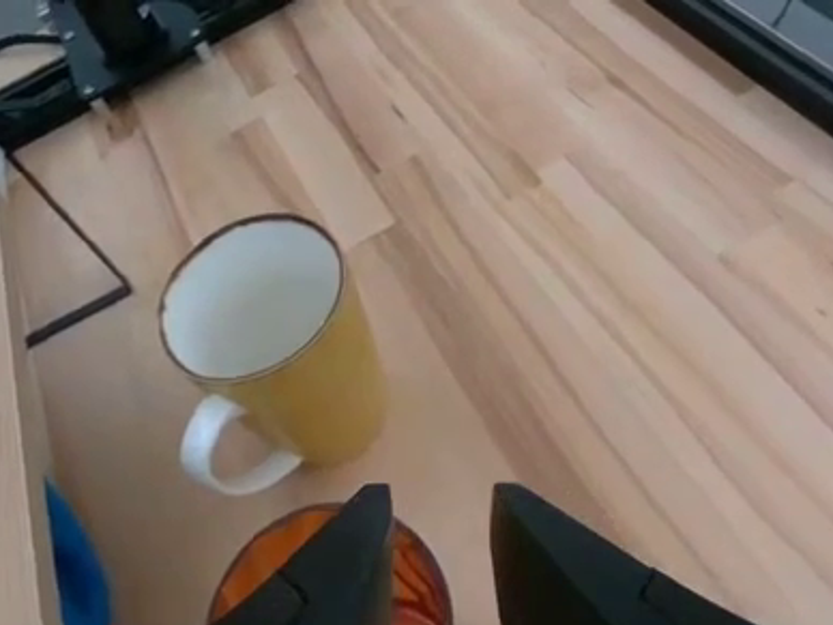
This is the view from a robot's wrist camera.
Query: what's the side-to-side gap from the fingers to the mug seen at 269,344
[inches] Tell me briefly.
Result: Estimate: 2.6 inches left.
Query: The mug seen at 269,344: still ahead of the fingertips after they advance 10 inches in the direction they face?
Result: No.
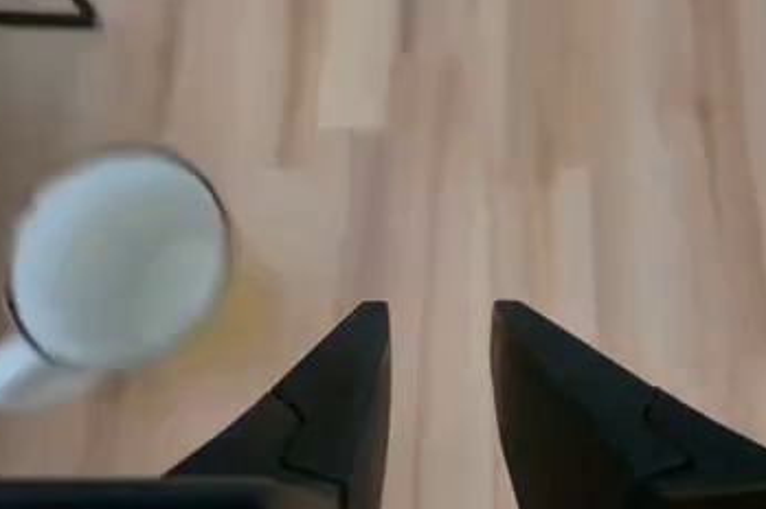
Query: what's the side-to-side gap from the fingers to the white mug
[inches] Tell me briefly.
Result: Estimate: 5.0 inches left.
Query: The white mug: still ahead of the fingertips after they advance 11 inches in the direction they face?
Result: No.
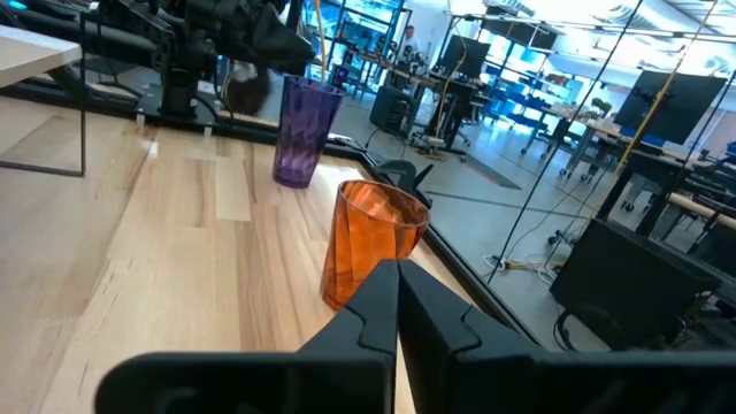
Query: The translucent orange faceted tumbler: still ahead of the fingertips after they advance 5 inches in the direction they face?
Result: Yes.
